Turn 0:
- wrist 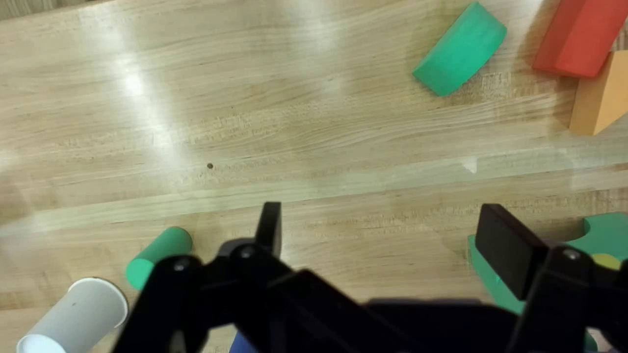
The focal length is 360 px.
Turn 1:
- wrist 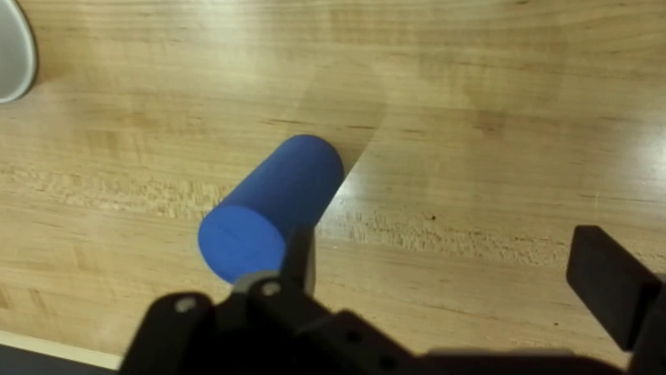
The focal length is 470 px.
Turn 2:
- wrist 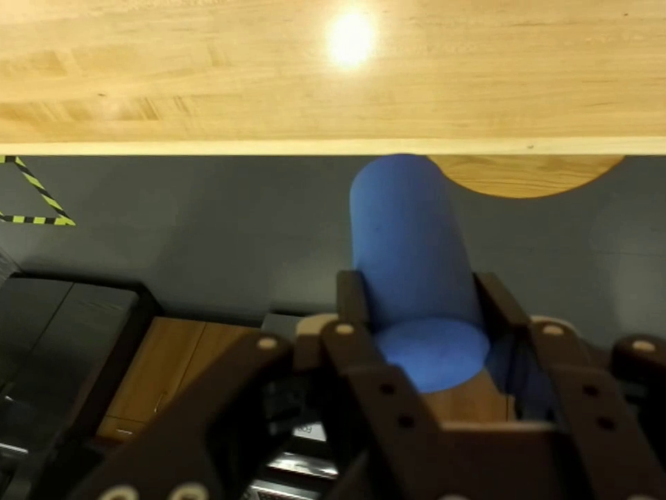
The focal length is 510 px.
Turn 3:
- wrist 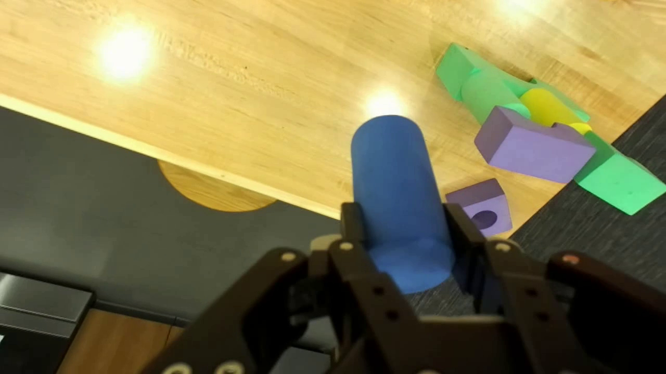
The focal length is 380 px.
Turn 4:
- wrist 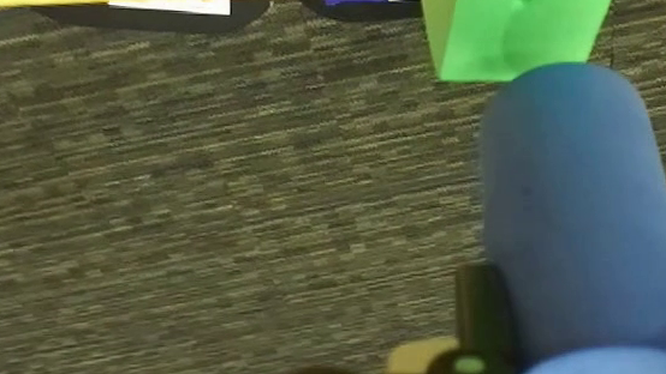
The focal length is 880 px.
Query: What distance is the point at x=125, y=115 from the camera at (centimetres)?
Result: 212.9
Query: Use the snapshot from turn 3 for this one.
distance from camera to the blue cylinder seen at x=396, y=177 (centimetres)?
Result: 16.3
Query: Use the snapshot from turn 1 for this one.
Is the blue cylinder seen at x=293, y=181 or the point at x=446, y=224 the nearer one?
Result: blue cylinder seen at x=293, y=181
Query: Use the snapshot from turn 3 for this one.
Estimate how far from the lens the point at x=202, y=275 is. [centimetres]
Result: 205.0
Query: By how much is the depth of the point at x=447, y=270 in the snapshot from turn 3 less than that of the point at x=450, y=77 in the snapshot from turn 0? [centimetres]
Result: 16.7
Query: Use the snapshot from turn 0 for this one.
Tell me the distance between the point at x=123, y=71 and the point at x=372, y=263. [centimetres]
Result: 33.6
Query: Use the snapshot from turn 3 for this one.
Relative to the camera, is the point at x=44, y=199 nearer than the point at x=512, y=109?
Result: No
